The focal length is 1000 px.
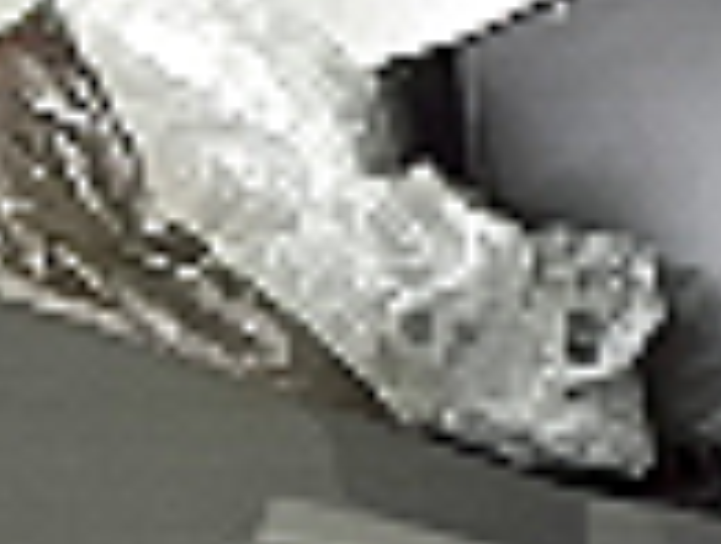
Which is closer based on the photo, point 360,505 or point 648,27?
point 360,505

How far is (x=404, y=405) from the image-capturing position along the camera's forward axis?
0.361 m

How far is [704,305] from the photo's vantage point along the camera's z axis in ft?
1.457

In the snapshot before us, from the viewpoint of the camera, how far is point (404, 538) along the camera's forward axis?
22.5 centimetres

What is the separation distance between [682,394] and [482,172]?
0.171 meters

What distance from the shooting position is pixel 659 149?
474mm

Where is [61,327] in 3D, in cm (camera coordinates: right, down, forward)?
(-4.9, 1.0, 17.6)

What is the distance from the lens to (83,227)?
0.358 metres

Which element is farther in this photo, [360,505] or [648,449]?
[648,449]

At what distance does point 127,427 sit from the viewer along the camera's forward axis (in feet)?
0.586

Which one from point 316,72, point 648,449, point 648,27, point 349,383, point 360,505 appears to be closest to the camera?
point 360,505

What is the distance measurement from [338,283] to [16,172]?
0.114 meters

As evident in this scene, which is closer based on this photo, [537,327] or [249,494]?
[249,494]

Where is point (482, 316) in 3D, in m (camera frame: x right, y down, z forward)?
(0.046, 0.017, 0.376)

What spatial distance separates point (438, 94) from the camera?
551 mm

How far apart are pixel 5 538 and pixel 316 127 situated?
0.723 feet

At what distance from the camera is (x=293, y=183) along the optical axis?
0.350 m

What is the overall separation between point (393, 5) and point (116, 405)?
0.725 m

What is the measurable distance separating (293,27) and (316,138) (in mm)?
48

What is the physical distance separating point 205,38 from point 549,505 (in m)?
0.197

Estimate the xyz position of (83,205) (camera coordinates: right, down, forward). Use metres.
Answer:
(-0.092, -0.022, 0.360)

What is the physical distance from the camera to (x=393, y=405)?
0.354 metres

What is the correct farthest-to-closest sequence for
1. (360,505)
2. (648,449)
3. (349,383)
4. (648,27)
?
(648,27), (648,449), (349,383), (360,505)
